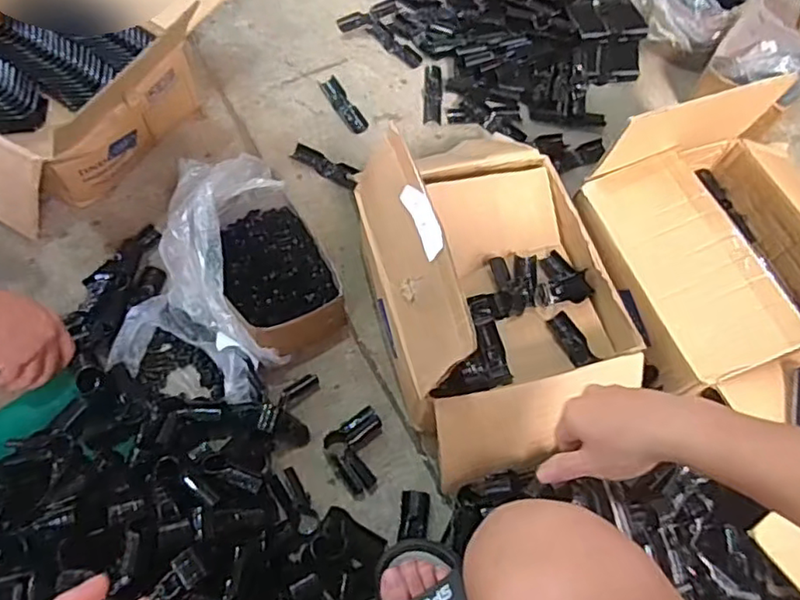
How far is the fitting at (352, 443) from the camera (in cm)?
79.6
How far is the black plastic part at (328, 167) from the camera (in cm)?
102.0
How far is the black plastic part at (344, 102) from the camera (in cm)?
108.5
